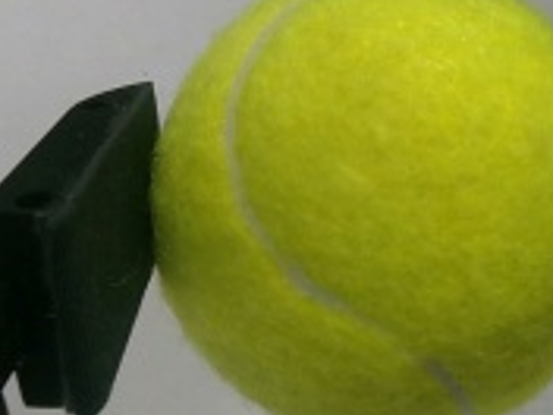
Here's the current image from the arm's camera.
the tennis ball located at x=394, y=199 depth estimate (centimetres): 8.4
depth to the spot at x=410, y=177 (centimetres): 8.4
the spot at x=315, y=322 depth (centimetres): 8.8
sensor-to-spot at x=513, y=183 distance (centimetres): 8.4
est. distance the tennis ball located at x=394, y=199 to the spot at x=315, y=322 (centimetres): 1.9
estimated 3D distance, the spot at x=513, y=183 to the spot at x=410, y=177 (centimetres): 1.3
